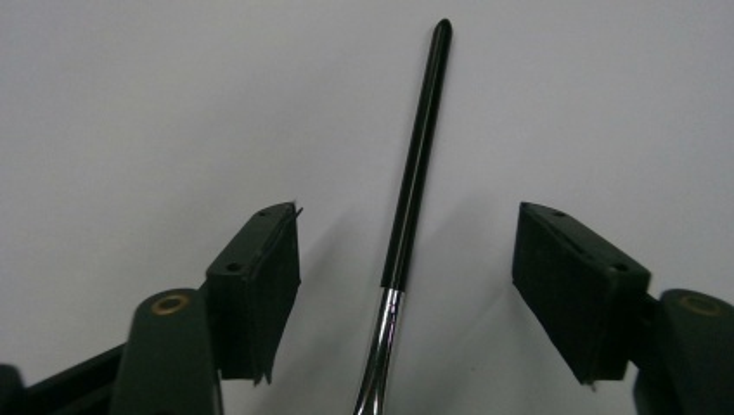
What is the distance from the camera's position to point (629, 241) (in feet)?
0.370

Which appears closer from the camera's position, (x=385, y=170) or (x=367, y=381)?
(x=367, y=381)

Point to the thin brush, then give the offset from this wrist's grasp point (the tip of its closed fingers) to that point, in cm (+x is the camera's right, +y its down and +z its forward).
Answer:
(412, 184), offset (0.5, -1.5, 0.6)

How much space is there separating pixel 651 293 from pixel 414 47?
0.371ft

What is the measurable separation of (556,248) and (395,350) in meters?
0.055

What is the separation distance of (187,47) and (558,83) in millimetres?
144

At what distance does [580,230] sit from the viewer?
7.7 cm

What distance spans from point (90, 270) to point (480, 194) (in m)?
0.131

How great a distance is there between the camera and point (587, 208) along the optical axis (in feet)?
0.385

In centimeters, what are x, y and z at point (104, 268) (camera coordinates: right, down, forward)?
(-8.7, 2.0, 12.4)

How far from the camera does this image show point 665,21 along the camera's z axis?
13.8cm

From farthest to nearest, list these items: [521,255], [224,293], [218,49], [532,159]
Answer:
[218,49], [532,159], [521,255], [224,293]

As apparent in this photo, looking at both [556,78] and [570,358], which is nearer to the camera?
[570,358]

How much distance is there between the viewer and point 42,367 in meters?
0.114

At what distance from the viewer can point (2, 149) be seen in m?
0.143

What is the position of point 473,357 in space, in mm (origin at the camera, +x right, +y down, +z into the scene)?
(30, 42, 106)

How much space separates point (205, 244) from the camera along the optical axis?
12.4cm

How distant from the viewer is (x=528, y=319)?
108 mm
